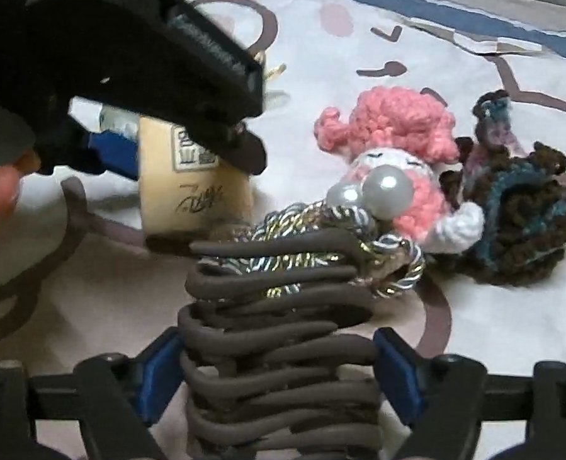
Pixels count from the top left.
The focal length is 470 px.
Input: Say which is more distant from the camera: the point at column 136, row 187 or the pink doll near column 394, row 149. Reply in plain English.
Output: Between the pink doll near column 394, row 149 and the point at column 136, row 187, the one that lies farther from the camera is the point at column 136, row 187.
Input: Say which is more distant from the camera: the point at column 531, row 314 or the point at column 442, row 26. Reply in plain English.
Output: Between the point at column 442, row 26 and the point at column 531, row 314, the one that lies farther from the camera is the point at column 442, row 26.
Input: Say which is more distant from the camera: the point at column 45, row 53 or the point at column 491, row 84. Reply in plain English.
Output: Between the point at column 491, row 84 and the point at column 45, row 53, the one that lies farther from the camera is the point at column 491, row 84.
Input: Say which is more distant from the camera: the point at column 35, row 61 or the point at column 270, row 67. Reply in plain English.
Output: Between the point at column 270, row 67 and the point at column 35, row 61, the one that lies farther from the camera is the point at column 270, row 67.
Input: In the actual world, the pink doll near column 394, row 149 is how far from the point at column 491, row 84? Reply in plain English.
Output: The vector from the pink doll near column 394, row 149 to the point at column 491, row 84 has a length of 16.1 centimeters.
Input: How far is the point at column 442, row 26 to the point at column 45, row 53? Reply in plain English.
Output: The straight-line distance between the point at column 442, row 26 and the point at column 45, row 53 is 35.3 centimeters.
